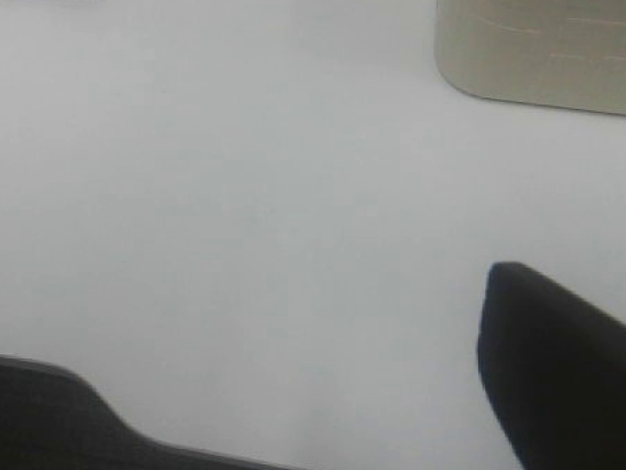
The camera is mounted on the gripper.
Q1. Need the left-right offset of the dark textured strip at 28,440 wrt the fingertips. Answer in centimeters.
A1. left: 8.6 centimeters

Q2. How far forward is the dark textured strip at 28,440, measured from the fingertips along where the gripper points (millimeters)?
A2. 154 millimeters

